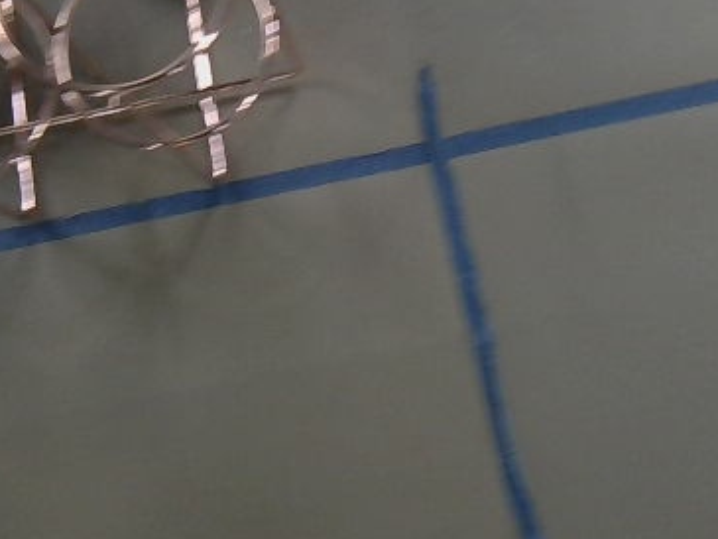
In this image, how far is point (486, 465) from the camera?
370 mm

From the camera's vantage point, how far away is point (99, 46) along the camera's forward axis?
1.376 ft

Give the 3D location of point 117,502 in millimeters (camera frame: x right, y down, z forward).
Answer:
(-100, 97, 384)

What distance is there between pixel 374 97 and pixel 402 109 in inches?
0.53

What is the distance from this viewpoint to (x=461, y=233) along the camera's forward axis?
38.7 cm

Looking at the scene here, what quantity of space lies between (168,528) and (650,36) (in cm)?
29.1

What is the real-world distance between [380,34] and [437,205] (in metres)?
0.08

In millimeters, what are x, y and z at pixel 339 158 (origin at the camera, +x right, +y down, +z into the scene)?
(-9, -49, 398)

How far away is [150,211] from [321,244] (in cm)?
7.8

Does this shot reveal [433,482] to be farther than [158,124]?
No

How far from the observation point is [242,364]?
15.25 inches

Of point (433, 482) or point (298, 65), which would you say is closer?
point (433, 482)

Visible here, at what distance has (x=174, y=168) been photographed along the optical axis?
0.41 metres

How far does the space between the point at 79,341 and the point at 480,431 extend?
6.89 inches

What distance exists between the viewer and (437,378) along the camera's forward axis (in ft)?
1.24

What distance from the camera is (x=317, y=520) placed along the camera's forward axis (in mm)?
373

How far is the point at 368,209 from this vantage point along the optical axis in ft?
1.29

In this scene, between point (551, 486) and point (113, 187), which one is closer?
point (551, 486)

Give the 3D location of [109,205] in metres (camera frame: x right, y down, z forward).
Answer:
(-0.111, -0.028, 0.406)

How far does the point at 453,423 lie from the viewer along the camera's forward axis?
1.227 feet

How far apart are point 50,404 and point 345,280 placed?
137mm
